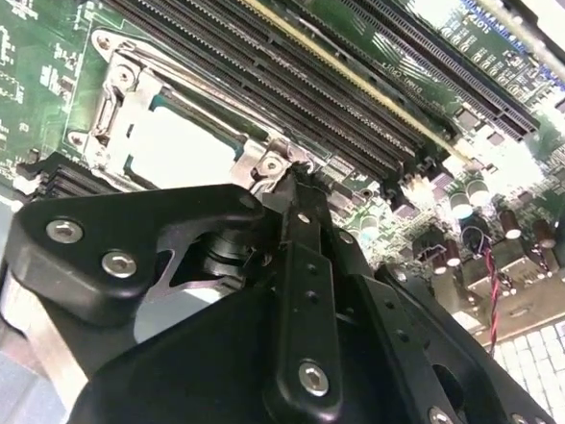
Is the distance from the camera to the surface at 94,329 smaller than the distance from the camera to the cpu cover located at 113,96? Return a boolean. true
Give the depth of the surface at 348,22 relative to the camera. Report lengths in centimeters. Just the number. 12.8
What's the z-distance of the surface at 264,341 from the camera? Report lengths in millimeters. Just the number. 73
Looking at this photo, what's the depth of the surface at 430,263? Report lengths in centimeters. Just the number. 19.8
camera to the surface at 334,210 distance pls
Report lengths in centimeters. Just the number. 18.0
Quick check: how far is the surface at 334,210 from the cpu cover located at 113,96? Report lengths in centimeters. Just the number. 10.8
